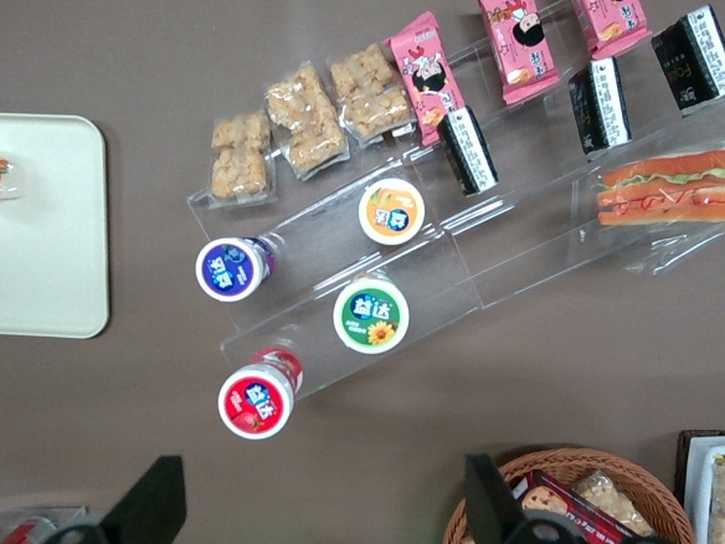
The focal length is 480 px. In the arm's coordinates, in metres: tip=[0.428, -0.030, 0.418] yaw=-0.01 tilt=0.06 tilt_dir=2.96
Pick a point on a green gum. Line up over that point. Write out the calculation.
Green gum: pixel (373, 314)
Where the gripper would land: (363, 336)
Gap right in the picture ~ 0.008 m
Gap up in the picture ~ 0.016 m
Picture right, in the arm's axes = (cos(yaw), sin(yaw)) = (cos(-0.01), sin(-0.01)) = (1.000, -0.010)
Picture up, in the arm's axes = (-sin(yaw), cos(yaw)) = (0.010, 1.000)
Move = gap right * picture right + gap up * picture up = 0.008 * (1.000, -0.010) + 0.016 * (0.010, 1.000) = (0.008, 0.016) m
Goal = tip + move = (0.428, -0.030) + (0.008, 0.016) = (0.436, -0.014) m
Distance to move = sqrt(0.008**2 + 0.016**2) = 0.018 m
Lined up before moving (within 0.02 m)? 0.018 < 0.02, so yes
